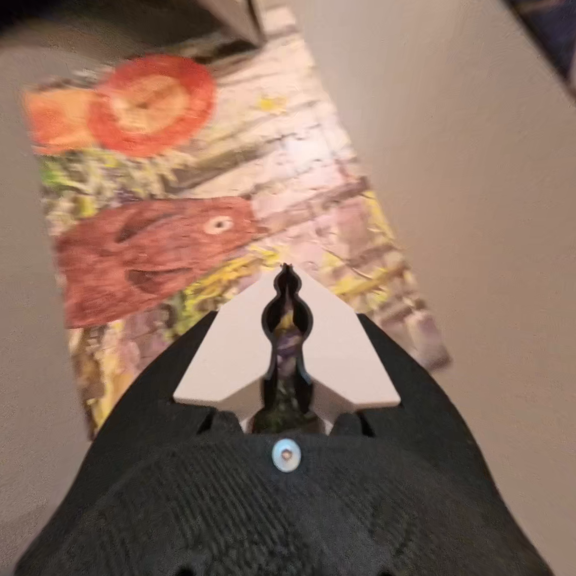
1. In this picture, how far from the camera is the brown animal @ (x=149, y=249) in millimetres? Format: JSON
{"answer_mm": 163}
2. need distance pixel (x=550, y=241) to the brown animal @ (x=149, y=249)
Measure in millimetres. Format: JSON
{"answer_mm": 261}
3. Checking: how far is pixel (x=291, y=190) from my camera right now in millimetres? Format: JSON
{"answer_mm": 168}
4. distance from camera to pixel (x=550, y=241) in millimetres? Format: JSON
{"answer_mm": 154}
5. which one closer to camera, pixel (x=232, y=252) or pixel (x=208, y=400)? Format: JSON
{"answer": "pixel (x=208, y=400)"}
